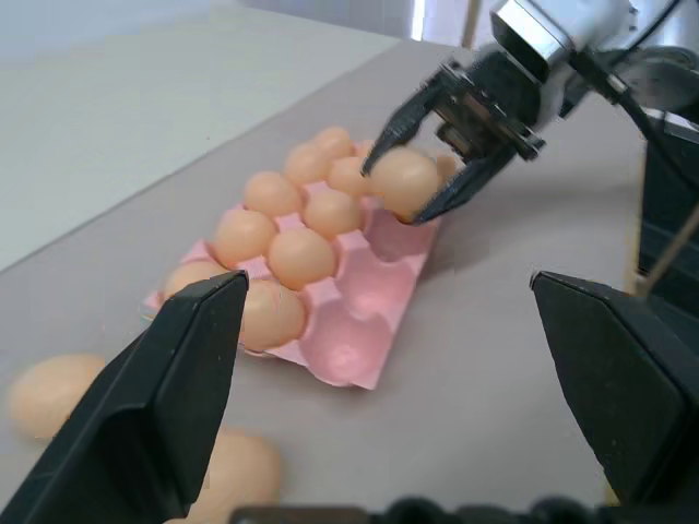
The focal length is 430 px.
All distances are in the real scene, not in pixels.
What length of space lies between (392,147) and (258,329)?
0.471 feet

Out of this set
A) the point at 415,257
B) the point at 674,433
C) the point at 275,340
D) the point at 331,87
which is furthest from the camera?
the point at 331,87

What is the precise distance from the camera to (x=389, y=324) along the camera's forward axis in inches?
8.90

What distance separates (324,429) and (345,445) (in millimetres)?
13

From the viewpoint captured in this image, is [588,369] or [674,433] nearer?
[674,433]

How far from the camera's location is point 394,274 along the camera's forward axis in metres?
0.26

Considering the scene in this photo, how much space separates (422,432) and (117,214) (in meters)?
0.27

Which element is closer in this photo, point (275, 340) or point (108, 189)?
point (275, 340)

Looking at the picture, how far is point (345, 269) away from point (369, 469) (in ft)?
0.36

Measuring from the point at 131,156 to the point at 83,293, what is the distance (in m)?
0.18

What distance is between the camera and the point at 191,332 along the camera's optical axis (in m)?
0.07

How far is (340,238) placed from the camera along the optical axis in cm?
26.5

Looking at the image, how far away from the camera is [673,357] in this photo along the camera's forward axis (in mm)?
64

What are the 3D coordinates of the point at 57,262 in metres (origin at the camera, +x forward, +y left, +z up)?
(0.289, 0.198, 0.001)

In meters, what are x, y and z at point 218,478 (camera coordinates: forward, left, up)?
(0.162, 0.049, -0.082)

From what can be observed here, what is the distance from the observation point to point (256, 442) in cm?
18.0

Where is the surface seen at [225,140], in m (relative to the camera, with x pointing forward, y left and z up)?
(0.433, 0.124, 0.125)

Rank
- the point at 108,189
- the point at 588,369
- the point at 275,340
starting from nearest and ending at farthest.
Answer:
the point at 588,369 < the point at 275,340 < the point at 108,189

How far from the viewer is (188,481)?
0.07m

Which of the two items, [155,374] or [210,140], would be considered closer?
[155,374]

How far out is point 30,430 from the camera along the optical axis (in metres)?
0.18

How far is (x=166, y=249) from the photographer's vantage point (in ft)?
1.00

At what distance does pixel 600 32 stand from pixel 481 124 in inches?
2.99
